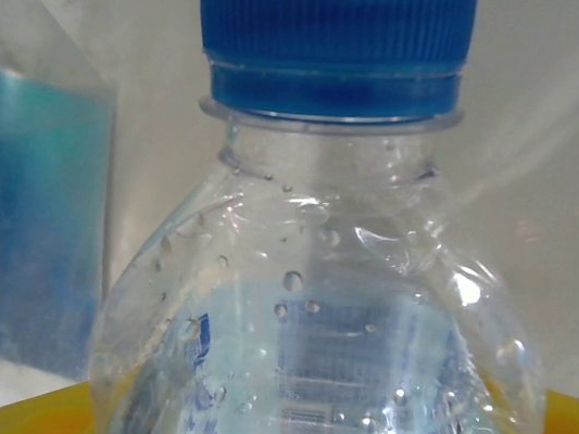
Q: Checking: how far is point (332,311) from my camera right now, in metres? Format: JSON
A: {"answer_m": 0.095}
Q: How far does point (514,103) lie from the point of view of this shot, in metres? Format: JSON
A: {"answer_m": 0.086}
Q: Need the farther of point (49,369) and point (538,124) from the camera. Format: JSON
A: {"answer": "point (49,369)"}
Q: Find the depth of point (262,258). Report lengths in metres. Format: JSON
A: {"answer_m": 0.098}
